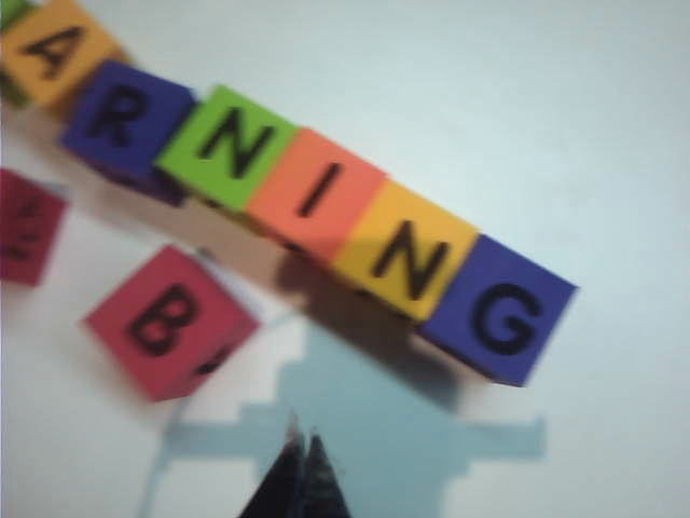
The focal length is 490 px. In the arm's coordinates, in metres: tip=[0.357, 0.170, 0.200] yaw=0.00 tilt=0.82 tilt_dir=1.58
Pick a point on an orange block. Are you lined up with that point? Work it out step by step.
Orange block: at (319, 188)
Going straight down, the gripper lands at: (342, 412)
Error right in the image: about -0.010 m
Error up in the image: about 0.103 m
Image right, in the arm's axes = (cos(yaw), sin(yaw)) = (cos(0.00), sin(0.00)) = (1.000, 0.000)
Image up, in the arm's axes = (-sin(yaw), cos(yaw)) = (0.000, 1.000)
Move = error right * image right + error up * image up = -0.010 * (1.000, 0.000) + 0.103 * (0.000, 1.000) = (-0.010, 0.103) m
Target = tip + move = (0.357, 0.170) + (-0.010, 0.103) = (0.347, 0.273) m
Distance to move = sqrt((-0.010)^2 + 0.103^2) = 0.103 m
Lined up (within 0.02 m)? 0.103 >= 0.02, so no
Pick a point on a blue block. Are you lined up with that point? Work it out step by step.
Blue block: at (127, 113)
Going straight down, the gripper lands at: (342, 412)
Error right in the image: about -0.107 m
Error up in the image: about 0.142 m
Image right, in the arm's axes = (cos(yaw), sin(yaw)) = (cos(0.00), sin(0.00)) = (1.000, 0.000)
Image up, in the arm's axes = (-sin(yaw), cos(yaw)) = (0.000, 1.000)
Move = error right * image right + error up * image up = -0.107 * (1.000, 0.000) + 0.142 * (0.000, 1.000) = (-0.107, 0.142) m
Target = tip + move = (0.357, 0.170) + (-0.107, 0.142) = (0.250, 0.312) m
Distance to move = sqrt((-0.107)^2 + 0.142^2) = 0.178 m
Lined up (within 0.02 m)? 0.178 >= 0.02, so no
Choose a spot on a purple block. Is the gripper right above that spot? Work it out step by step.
Purple block: at (494, 317)
Going straight down, the gripper lands at: (342, 412)
Error right in the image: about 0.069 m
Error up in the image: about 0.043 m
Image right, in the arm's axes = (cos(yaw), sin(yaw)) = (cos(0.00), sin(0.00)) = (1.000, 0.000)
Image up, in the arm's axes = (-sin(yaw), cos(yaw)) = (0.000, 1.000)
Move = error right * image right + error up * image up = 0.069 * (1.000, 0.000) + 0.043 * (0.000, 1.000) = (0.069, 0.043) m
Target = tip + move = (0.357, 0.170) + (0.069, 0.043) = (0.426, 0.213) m
Distance to move = sqrt(0.069^2 + 0.043^2) = 0.081 m
Lined up (within 0.02 m)? 0.081 >= 0.02, so no
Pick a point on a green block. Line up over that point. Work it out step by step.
Green block: at (231, 140)
Going straight down, the gripper lands at: (342, 412)
Error right in the image: about -0.054 m
Error up in the image: about 0.128 m
Image right, in the arm's axes = (cos(yaw), sin(yaw)) = (cos(0.00), sin(0.00)) = (1.000, 0.000)
Image up, in the arm's axes = (-sin(yaw), cos(yaw)) = (0.000, 1.000)
Move = error right * image right + error up * image up = -0.054 * (1.000, 0.000) + 0.128 * (0.000, 1.000) = (-0.054, 0.128) m
Target = tip + move = (0.357, 0.170) + (-0.054, 0.128) = (0.303, 0.298) m
Distance to move = sqrt((-0.054)^2 + 0.128^2) = 0.139 m
Lined up already (within 0.02 m)? 0.139 >= 0.02, so no
